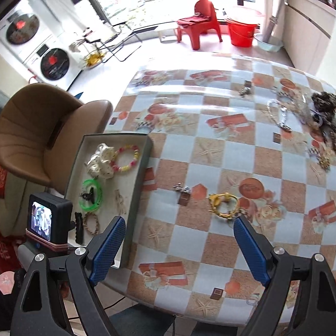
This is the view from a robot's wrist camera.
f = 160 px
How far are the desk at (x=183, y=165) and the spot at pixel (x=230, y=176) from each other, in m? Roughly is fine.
0.10
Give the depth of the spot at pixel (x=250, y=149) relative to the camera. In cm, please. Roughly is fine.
30
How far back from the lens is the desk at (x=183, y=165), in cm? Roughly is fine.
33
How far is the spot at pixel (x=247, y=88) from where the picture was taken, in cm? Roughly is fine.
35
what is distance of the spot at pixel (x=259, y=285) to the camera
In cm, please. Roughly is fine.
21
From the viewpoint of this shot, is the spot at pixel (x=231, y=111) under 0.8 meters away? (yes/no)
yes
